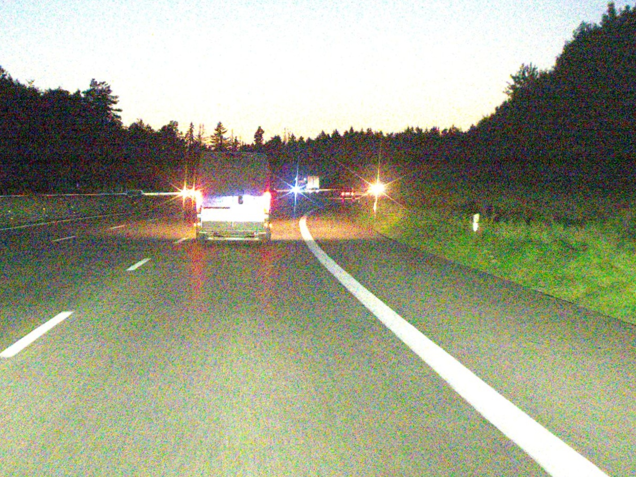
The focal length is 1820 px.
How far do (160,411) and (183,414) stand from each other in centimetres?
16

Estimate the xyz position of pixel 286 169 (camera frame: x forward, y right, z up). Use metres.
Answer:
(46.69, -0.81, 1.76)

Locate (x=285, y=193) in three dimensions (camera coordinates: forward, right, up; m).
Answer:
(46.77, -0.83, 1.16)

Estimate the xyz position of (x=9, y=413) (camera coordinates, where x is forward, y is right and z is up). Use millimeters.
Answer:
(12065, -2061, -1163)

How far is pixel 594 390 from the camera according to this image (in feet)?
46.6

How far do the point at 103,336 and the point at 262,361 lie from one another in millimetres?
2874

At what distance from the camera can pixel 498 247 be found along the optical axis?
37791mm

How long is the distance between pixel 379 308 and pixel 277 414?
1102 cm

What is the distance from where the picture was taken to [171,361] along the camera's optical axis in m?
16.0

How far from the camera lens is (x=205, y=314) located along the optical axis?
2173cm

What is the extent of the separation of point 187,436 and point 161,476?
4.58 ft

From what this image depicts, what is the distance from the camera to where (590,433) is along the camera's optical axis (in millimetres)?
11698

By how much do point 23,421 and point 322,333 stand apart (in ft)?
25.6

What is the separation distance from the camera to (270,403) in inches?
511

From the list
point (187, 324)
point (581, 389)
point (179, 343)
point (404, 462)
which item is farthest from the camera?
point (187, 324)

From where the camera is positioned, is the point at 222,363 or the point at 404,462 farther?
the point at 222,363

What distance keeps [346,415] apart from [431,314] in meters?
9.94

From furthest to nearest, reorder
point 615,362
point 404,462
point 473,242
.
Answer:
point 473,242 > point 615,362 > point 404,462

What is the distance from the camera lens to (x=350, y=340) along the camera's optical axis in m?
18.4

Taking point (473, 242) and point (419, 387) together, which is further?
point (473, 242)

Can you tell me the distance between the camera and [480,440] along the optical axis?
37.2 feet

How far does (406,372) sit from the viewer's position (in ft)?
50.2

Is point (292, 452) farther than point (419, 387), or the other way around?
point (419, 387)
